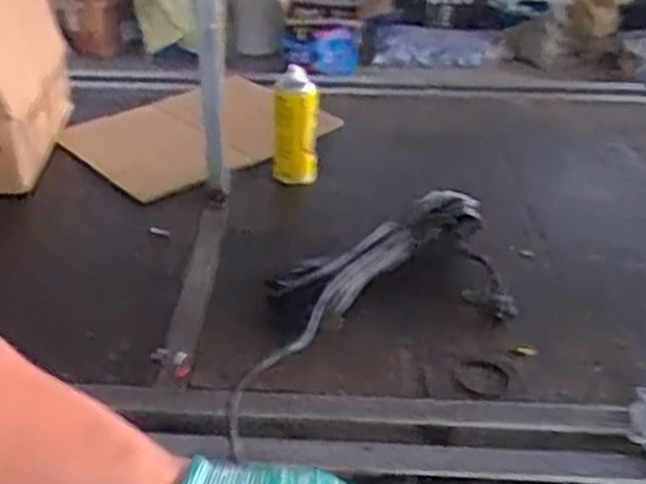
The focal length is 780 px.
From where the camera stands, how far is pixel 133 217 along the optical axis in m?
1.247

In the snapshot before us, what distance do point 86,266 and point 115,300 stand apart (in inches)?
3.09

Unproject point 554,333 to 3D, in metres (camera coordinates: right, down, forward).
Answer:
(0.281, 0.111, 0.959)

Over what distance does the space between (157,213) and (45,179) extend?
10.07 inches

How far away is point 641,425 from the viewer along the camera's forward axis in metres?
0.828

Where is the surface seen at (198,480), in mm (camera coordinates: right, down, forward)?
(-64, 123, 397)

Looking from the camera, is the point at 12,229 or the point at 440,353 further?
the point at 12,229

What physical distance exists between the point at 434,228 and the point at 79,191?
23.84 inches

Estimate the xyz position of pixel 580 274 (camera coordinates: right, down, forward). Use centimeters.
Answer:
(37.3, 4.7, 114.6)

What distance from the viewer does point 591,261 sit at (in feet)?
3.836

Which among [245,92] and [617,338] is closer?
[617,338]

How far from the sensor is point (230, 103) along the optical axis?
138.8 cm

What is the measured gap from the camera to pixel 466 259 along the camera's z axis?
1124mm

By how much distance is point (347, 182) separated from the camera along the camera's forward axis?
1311 mm

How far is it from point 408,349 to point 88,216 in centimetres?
63.5

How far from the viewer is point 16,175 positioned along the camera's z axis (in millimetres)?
1222

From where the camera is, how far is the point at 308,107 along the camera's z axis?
1.220m

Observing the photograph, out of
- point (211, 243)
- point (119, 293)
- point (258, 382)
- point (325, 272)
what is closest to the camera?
point (258, 382)

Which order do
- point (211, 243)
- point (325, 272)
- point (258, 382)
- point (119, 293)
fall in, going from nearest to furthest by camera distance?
point (258, 382) < point (325, 272) < point (211, 243) < point (119, 293)

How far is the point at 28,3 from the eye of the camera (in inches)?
52.17

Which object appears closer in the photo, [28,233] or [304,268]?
[304,268]

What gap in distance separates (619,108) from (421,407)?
99.0 centimetres

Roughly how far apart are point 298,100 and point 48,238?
1.631 ft
